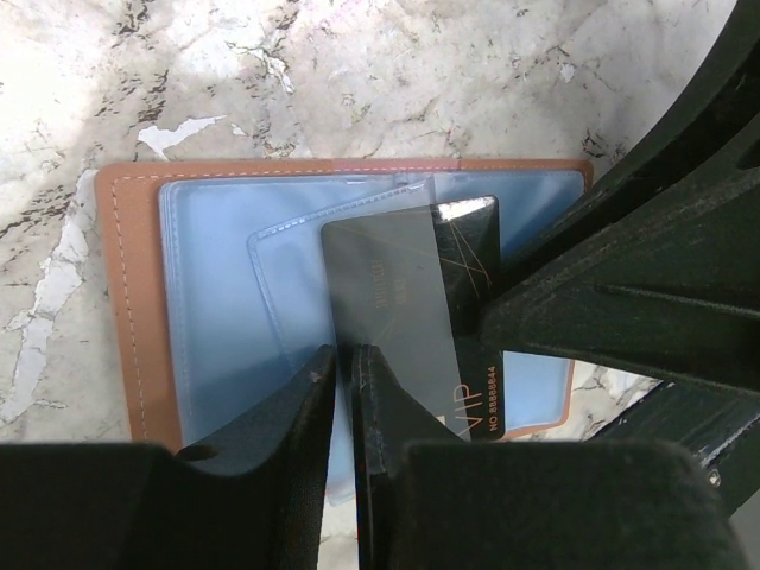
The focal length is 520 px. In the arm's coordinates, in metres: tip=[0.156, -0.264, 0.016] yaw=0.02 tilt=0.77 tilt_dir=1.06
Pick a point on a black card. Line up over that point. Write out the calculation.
Black card: pixel (411, 258)
Going straight down, the gripper lands at: (333, 346)
Offset right in the image ≈ 0.022 m
Offset up in the image ≈ 0.027 m
Image right, in the arm's axes = (cos(yaw), sin(yaw)) = (cos(0.02), sin(0.02)) = (1.000, 0.020)
Image up, in the arm's axes = (-sin(yaw), cos(yaw)) = (-0.020, 1.000)
Move = offset right · image right + offset up · image up = 0.022 · (1.000, 0.020) + 0.027 · (-0.020, 1.000) = (0.021, 0.027) m
Goal = tip + move = (0.156, -0.264) + (0.021, 0.027) = (0.177, -0.237) m
Length of the move = √(0.021² + 0.027²) = 0.034 m
Lined up before moving (within 0.02 m)? 0.034 ≥ 0.02, so no
